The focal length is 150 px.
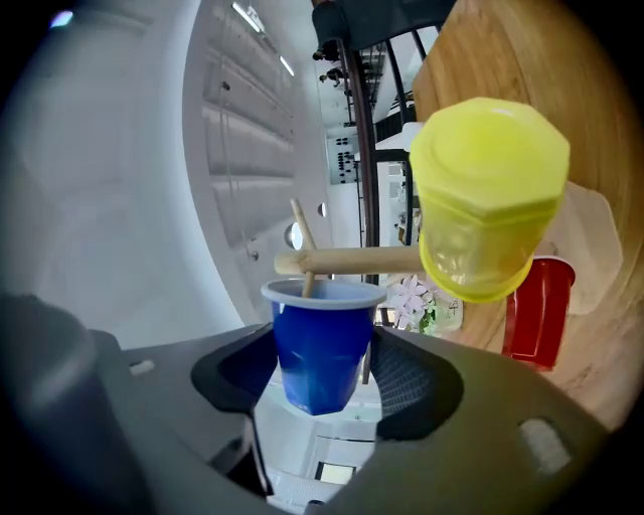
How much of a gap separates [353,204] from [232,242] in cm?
502.3

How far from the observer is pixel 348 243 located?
6.972m

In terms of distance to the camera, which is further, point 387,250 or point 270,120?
point 270,120

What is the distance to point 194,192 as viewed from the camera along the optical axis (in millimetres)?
876

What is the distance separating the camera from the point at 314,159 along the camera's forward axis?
18.684ft

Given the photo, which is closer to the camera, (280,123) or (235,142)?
(235,142)

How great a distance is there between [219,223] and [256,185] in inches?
120.87

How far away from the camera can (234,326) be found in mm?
1424

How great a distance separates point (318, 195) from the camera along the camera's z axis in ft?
20.607

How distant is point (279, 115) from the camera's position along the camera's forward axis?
428.4 centimetres

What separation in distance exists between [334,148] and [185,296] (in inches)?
311.68

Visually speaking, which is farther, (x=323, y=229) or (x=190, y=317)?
(x=323, y=229)

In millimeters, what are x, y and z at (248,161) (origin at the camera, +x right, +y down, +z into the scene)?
(-1893, -2306, 3313)

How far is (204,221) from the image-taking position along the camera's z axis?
982 mm

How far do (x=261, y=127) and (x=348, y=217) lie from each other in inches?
186.28

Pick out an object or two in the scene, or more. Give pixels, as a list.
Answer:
- mug tree (347, 263)

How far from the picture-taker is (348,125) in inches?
203.19

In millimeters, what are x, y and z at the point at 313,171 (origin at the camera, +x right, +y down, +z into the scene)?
(-371, -3358, 5903)
